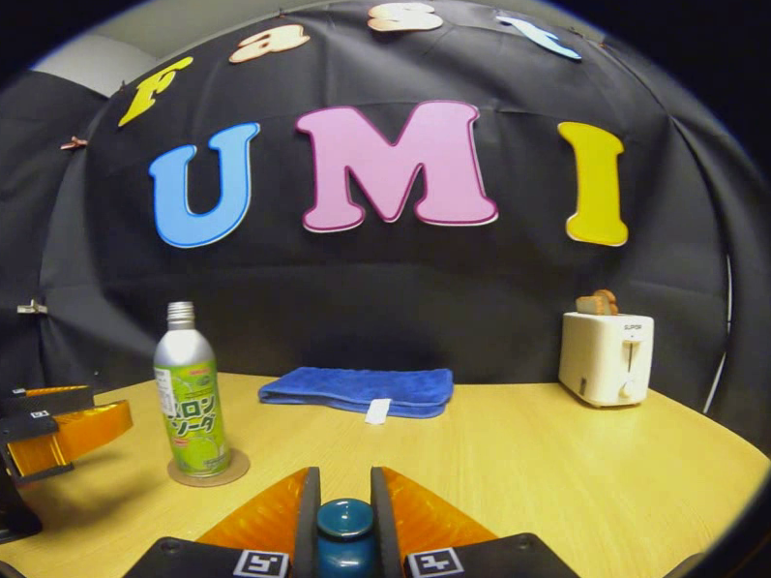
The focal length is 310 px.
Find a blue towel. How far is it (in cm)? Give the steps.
Location: (343, 389)
Endpoints: (259, 391), (451, 393)
Apparent size = sqrt((451 - 259)^2 + (393 - 391)^2) = 192 px
True size: about 37.6 cm
Distance = focal length * true size / apparent size = 310 * 37.6 / 192 = 60.7 cm
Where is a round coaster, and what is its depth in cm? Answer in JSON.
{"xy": [240, 462], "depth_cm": 33.0}
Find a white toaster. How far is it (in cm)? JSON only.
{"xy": [606, 341], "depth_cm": 36.8}
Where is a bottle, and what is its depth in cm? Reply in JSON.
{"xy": [184, 360], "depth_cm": 25.9}
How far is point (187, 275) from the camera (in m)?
0.713
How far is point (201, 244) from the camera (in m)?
0.669
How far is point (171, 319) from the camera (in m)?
0.271
